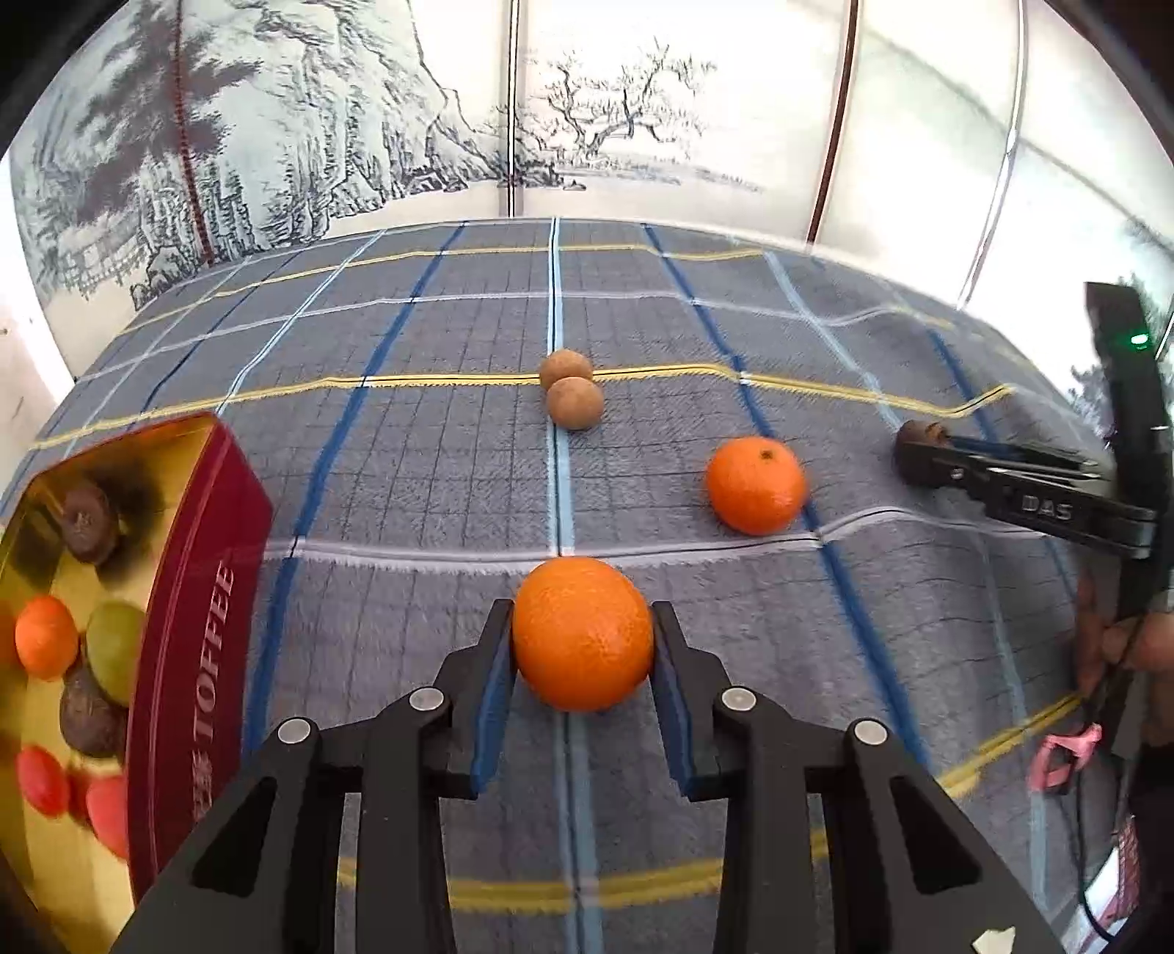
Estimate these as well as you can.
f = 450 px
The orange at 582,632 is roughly 3.4 centimetres across.
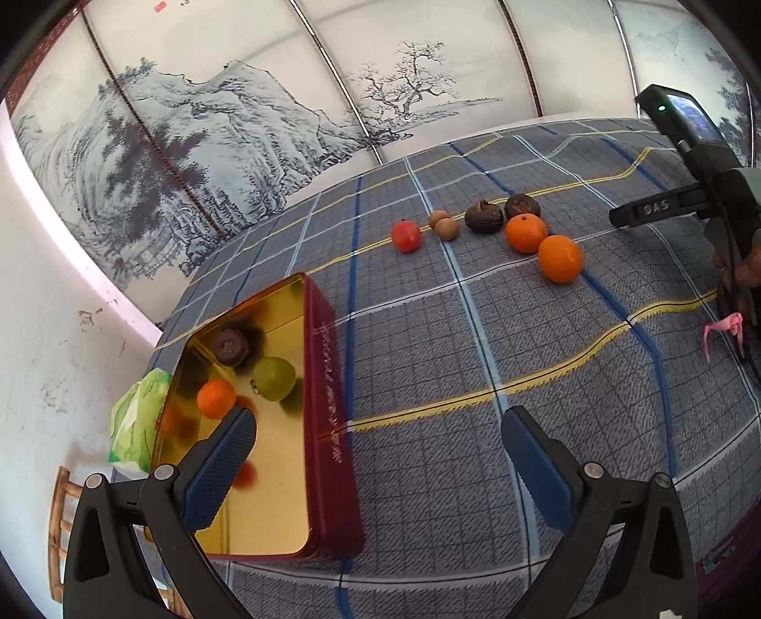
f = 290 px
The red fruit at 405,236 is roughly 3.1 centimetres across.
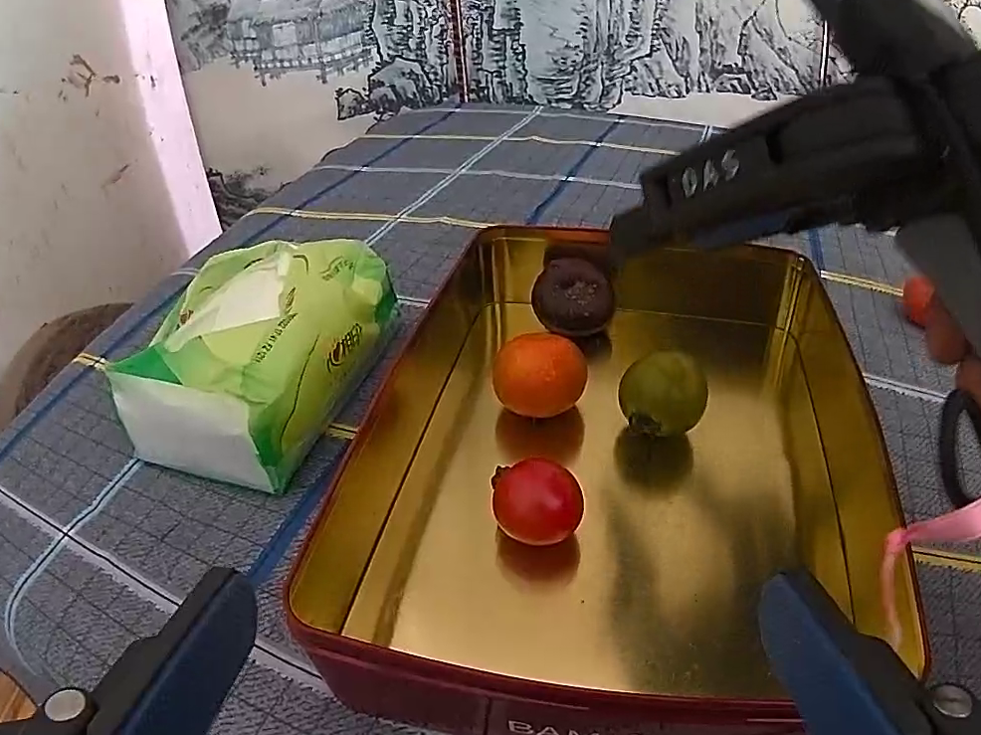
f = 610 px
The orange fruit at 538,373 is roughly 4.0 centimetres across.
